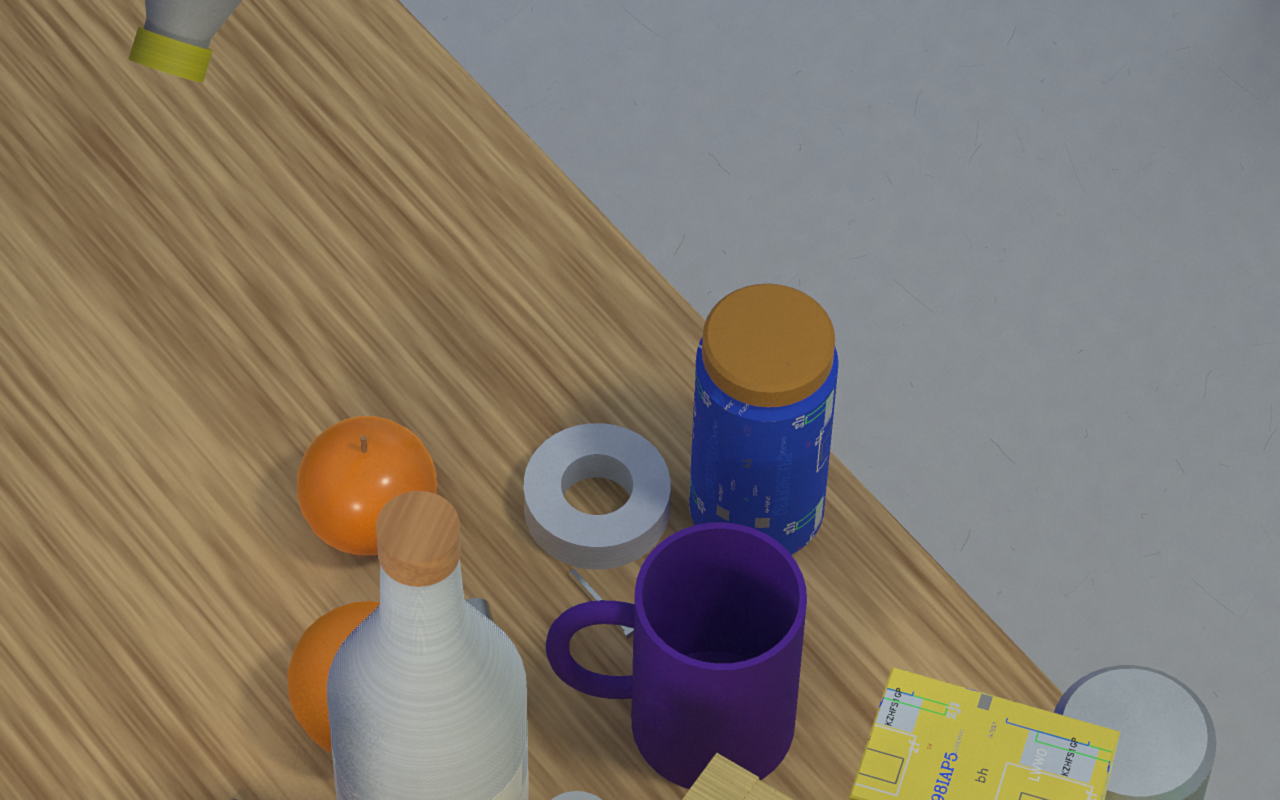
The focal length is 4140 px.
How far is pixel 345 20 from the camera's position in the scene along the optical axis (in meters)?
1.99

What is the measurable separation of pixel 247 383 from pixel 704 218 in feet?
3.21

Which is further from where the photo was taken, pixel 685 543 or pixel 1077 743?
pixel 685 543

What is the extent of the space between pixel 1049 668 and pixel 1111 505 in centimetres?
13.2

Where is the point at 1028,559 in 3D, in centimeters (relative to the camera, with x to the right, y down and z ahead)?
(25.1, 10.3, 266.9)

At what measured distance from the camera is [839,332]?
276.6 centimetres

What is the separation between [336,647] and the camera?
67.91 inches

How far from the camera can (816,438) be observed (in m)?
1.75

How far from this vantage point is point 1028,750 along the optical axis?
1567 mm

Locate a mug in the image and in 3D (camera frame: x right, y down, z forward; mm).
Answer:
[709,619], at (30, 94, 1771)

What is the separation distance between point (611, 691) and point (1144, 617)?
953mm

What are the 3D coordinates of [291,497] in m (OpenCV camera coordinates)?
(-0.155, 0.043, 1.838)

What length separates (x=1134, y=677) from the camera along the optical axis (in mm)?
1652

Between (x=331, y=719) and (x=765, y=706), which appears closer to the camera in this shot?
(x=331, y=719)

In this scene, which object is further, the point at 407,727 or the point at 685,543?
the point at 685,543

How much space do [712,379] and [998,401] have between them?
1.03 meters

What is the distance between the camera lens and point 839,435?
2.72m

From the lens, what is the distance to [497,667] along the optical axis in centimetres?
154.9
